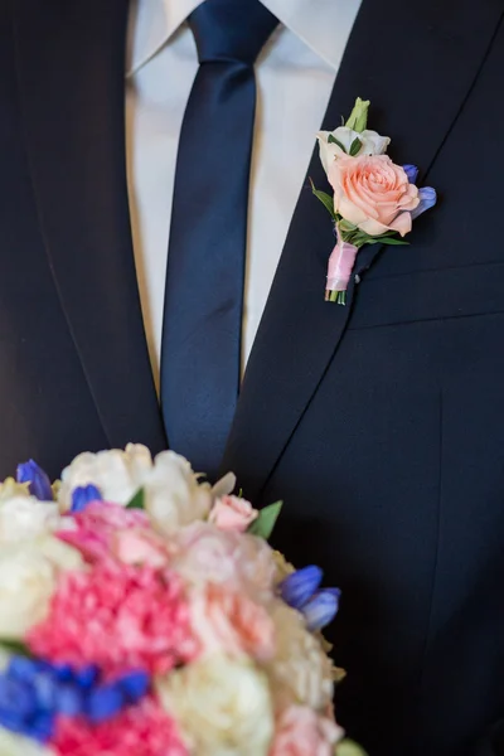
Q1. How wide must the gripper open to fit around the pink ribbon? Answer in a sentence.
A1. The width across the pink ribbon works out to 0.014 m.

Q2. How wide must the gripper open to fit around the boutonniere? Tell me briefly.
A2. The width across the boutonniere works out to 0.072 m.

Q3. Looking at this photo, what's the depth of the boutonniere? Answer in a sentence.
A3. From the look of it, the boutonniere is 0.887 m from the camera.

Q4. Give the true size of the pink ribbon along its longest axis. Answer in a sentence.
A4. The longest visible dimension of the pink ribbon is 0.030 m.

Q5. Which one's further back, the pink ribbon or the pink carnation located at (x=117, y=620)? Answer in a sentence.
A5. Comparing the pink ribbon with the pink carnation located at (x=117, y=620), the object at greater depth is the pink ribbon.

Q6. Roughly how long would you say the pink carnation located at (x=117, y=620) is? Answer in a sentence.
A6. The longest side of the pink carnation located at (x=117, y=620) is approximately 0.067 m.

